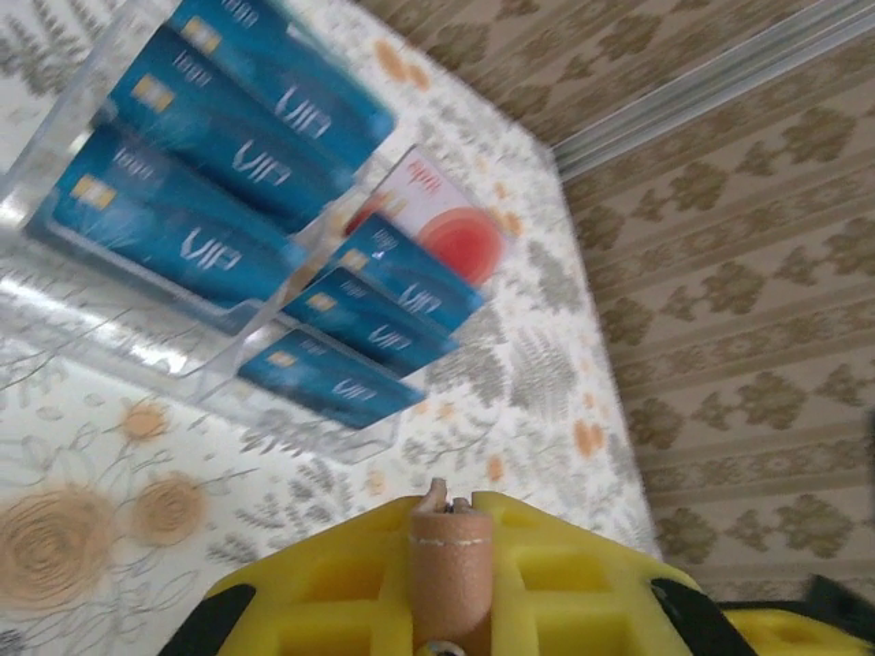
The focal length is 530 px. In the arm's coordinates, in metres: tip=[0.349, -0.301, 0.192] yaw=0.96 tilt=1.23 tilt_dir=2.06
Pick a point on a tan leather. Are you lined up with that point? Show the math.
Tan leather: at (451, 561)
Where the gripper would land if lowered vertically: (67, 590)
Error right in the picture ≈ -0.027 m, after correcting for the viewing angle (in raw pixels, the point is right of the landing spot)
Error up in the picture ≈ -0.010 m, after correcting for the viewing angle (in raw pixels, the point is above the landing spot)
Picture right, in the arm's axes = (cos(yaw), sin(yaw)) = (cos(0.96), sin(0.96)) = (0.574, 0.819)
Picture up, in the arm's axes = (-sin(yaw), cos(yaw)) = (-0.819, 0.574)
Move = error right × picture right + error up × picture up = -0.027 × (0.574, 0.819) + (-0.010) × (-0.819, 0.574) = (-0.007, -0.028) m
Target = tip + move = (0.349, -0.301) + (-0.007, -0.028) = (0.342, -0.329) m
Length of the move = √((-0.007)² + (-0.028)²) = 0.029 m
Lined up (within 0.02 m)? 0.029 ≥ 0.02, so no
